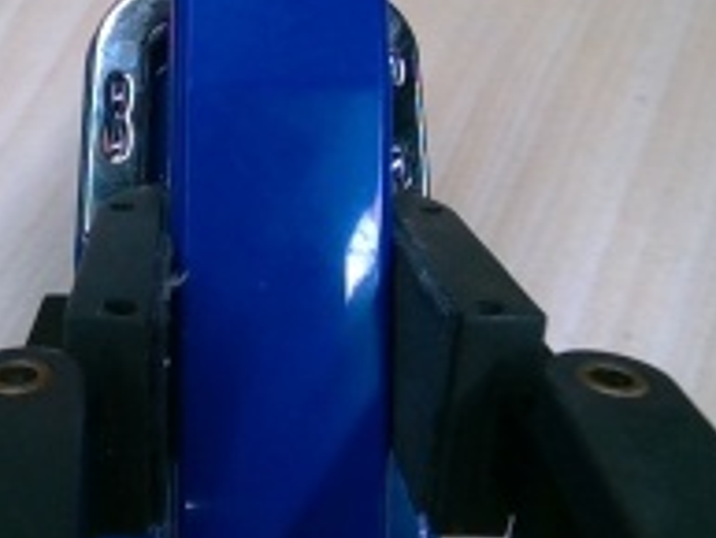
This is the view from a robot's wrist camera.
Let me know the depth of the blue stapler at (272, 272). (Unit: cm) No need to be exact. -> 9
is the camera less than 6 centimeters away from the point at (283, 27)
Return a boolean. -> false
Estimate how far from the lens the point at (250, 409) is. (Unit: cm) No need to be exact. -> 9
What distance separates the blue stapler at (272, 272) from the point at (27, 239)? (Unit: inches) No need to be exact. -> 5
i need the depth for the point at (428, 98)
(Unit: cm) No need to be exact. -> 22
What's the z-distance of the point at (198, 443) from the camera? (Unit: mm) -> 87
